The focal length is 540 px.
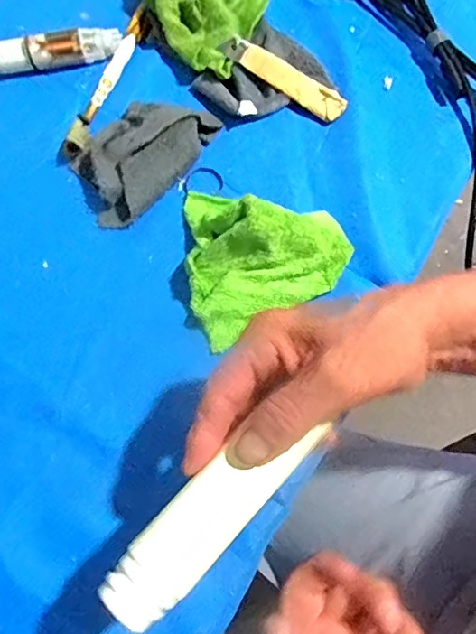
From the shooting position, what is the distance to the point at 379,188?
39.9 centimetres

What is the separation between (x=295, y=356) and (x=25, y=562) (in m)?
0.208

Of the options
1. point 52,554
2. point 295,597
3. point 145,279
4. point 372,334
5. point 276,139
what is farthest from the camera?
point 276,139

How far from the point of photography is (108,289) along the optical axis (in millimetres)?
387

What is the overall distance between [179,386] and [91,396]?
0.059m

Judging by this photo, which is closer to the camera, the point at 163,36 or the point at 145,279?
the point at 145,279

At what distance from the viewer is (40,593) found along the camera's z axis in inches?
12.23

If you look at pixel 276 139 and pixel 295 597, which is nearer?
pixel 295 597

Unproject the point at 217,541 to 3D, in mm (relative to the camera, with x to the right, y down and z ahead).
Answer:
(-10, 111, 261)

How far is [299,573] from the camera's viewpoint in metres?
0.289

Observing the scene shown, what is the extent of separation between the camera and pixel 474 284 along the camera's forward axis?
264 mm

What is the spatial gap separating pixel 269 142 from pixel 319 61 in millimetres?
86

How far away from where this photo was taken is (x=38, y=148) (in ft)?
1.418

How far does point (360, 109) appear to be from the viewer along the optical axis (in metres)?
0.428

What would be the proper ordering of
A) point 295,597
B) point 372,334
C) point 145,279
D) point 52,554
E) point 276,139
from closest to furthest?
point 372,334 < point 295,597 < point 52,554 < point 145,279 < point 276,139

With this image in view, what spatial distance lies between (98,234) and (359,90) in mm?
236

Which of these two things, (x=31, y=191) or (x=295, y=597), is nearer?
(x=295, y=597)

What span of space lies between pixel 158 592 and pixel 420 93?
1.342ft

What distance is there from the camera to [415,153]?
1.357 feet

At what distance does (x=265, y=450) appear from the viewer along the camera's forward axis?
9.82 inches

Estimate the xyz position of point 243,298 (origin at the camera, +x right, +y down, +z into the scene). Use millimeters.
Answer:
(4, -12, 366)

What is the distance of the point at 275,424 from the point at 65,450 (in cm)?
16.7

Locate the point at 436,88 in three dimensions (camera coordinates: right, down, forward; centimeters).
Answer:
(16.0, -18.4, 43.9)
